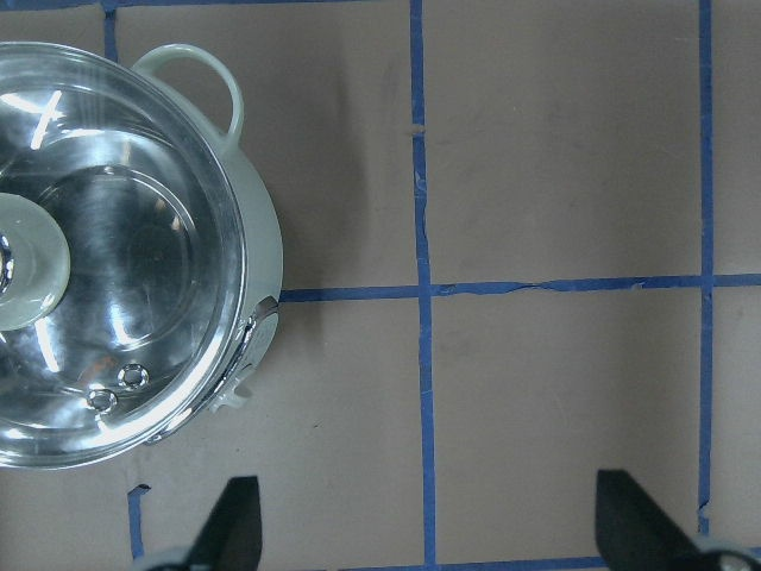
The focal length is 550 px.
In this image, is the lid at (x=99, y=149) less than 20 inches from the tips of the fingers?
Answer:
Yes
